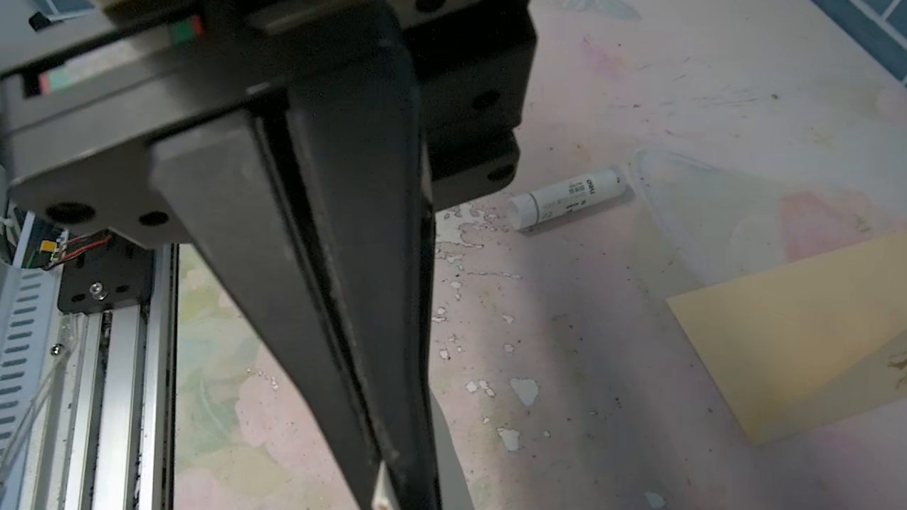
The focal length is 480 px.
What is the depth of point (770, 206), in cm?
41.1
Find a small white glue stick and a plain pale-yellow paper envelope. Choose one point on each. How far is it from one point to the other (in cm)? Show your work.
Small white glue stick: pixel (564, 197), depth ≈ 39.7 cm
Plain pale-yellow paper envelope: pixel (825, 336), depth ≈ 35.4 cm
Difference across the image ≈ 20.4 cm
Depth difference = 39.7 - 35.4 = 4.3 cm
Distance = √(difference across the image² + depth difference²) = √(20.4² + 4.3²) = 20.8 cm
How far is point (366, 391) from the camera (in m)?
0.082
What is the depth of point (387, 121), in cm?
7.6
